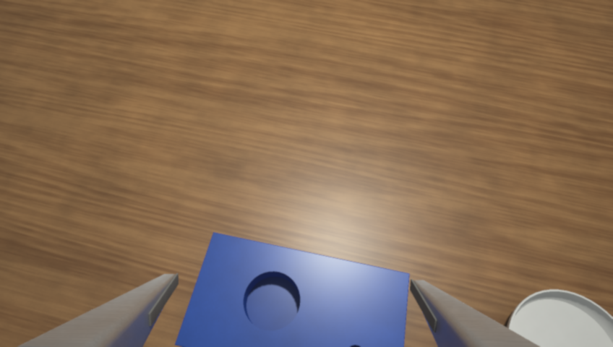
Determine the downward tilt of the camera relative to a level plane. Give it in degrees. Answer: 62 deg
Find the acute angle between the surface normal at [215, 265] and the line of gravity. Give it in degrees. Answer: 0 deg
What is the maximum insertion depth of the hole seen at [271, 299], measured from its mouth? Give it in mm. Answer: 18 mm
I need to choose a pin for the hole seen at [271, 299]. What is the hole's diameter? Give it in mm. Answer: 39 mm
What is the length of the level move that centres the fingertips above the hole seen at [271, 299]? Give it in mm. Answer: 20 mm
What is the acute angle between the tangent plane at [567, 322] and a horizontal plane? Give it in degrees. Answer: 0 deg
